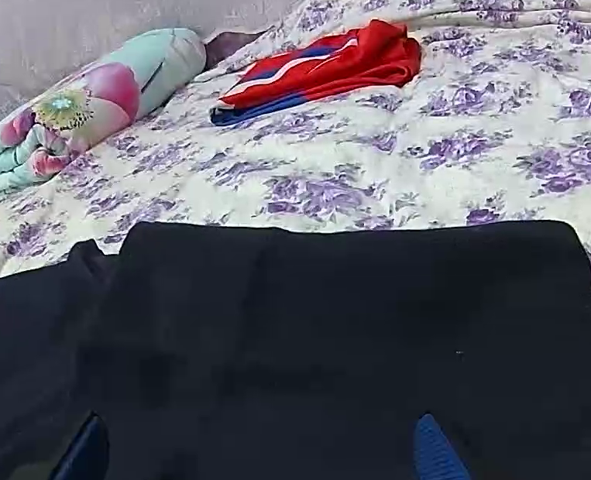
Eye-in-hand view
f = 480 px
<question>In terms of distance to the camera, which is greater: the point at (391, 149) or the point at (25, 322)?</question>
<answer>The point at (391, 149).</answer>
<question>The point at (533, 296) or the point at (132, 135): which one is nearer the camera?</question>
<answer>The point at (533, 296).</answer>
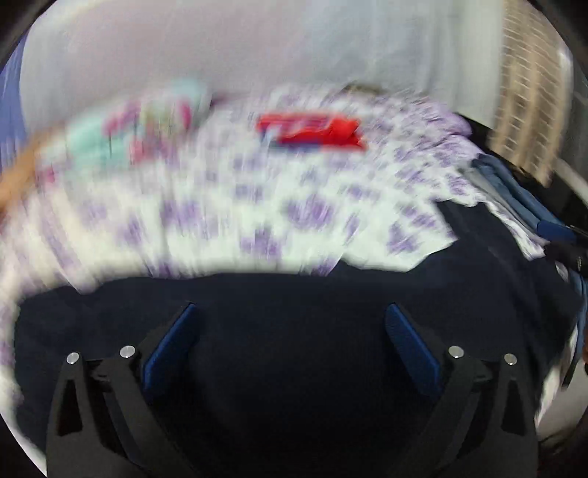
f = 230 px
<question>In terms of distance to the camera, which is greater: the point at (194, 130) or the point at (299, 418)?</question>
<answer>The point at (194, 130).</answer>
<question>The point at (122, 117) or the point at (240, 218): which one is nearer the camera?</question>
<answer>The point at (240, 218).</answer>
